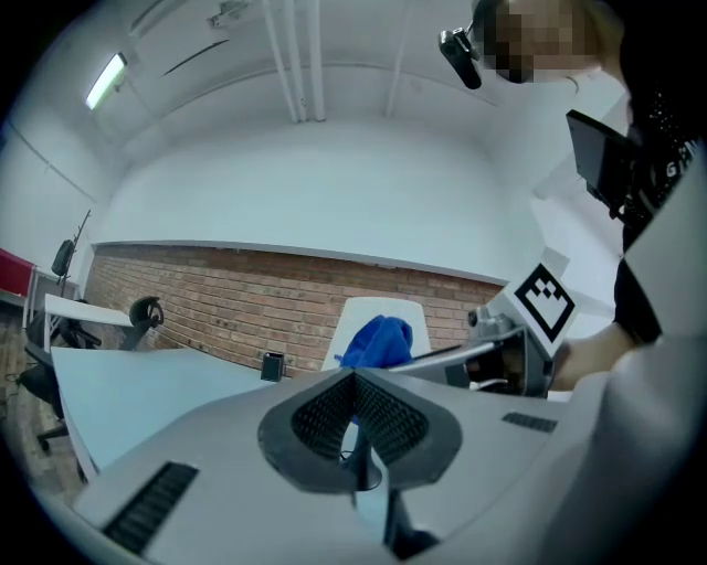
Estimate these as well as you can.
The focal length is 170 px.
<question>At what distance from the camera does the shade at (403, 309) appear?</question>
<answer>roughly 10.0 inches</answer>
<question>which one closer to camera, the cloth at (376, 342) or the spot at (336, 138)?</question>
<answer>the cloth at (376, 342)</answer>
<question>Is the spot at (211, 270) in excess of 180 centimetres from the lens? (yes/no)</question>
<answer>no</answer>
